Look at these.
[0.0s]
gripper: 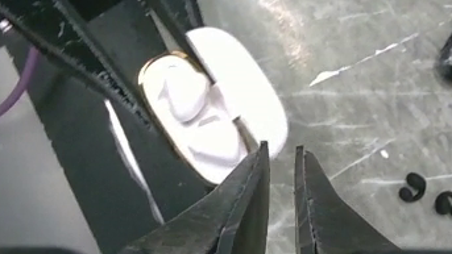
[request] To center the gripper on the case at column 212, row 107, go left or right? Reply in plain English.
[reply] Left, that's it.
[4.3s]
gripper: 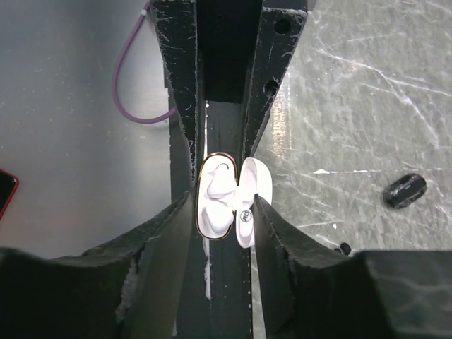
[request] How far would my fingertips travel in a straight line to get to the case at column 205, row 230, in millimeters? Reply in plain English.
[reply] 31 millimeters away.
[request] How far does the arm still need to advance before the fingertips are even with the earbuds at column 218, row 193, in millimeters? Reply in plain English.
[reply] Still 8 millimeters.
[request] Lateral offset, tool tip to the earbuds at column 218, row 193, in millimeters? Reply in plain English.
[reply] About 2 millimeters left, I think.
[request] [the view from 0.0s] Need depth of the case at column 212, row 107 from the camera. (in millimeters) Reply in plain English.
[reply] Close to 183 millimeters.
